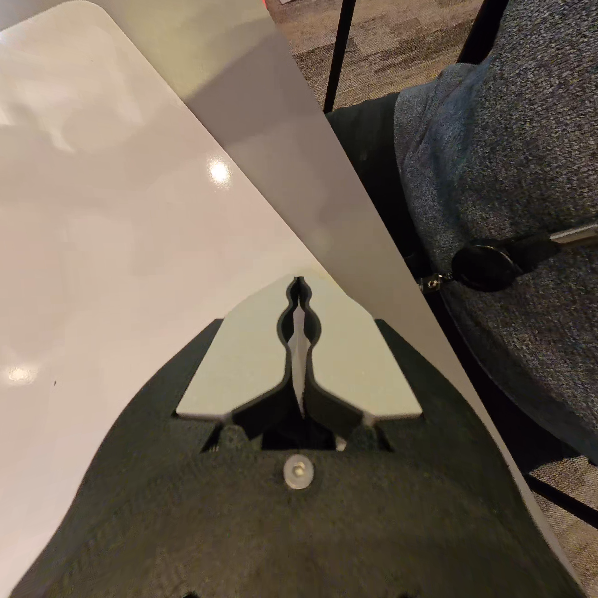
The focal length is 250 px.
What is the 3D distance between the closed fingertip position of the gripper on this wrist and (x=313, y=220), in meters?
0.042

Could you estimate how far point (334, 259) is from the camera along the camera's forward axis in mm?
153

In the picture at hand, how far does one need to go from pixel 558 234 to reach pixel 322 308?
133mm

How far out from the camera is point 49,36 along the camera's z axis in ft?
0.544

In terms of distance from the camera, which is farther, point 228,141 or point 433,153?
point 433,153

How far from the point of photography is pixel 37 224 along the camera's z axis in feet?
0.471

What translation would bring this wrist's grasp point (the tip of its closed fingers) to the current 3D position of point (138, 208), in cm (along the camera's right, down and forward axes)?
(-9.6, -4.4, 0.7)

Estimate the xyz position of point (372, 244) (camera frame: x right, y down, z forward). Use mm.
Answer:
(46, -34, 156)

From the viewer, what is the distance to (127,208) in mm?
149

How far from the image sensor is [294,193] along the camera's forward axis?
0.159 metres

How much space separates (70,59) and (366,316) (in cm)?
24.9

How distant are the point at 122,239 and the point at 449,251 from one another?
215 millimetres

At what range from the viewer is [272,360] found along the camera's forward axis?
7.8cm

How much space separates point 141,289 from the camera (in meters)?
0.141

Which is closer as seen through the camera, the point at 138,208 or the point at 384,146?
the point at 138,208

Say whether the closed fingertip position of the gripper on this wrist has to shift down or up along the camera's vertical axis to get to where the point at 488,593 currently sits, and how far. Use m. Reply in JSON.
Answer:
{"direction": "down", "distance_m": 0.053}

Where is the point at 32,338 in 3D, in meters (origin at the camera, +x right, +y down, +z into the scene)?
(-0.141, 0.021, 0.133)

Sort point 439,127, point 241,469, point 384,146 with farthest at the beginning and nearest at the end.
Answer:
point 384,146 → point 439,127 → point 241,469

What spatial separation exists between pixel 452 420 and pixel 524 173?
13.5 centimetres

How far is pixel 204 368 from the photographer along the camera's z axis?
0.075 meters

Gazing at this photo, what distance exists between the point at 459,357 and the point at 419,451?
209 millimetres

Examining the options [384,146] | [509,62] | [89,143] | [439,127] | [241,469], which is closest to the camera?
[241,469]

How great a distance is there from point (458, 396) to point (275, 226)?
0.125m

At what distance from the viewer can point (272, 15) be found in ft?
3.767

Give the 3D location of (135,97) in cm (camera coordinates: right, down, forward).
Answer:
(-10.6, -13.1, 16.2)

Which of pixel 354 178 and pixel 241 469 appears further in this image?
pixel 354 178

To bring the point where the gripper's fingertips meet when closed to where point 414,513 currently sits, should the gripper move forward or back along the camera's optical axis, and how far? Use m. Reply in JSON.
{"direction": "back", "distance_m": 0.099}
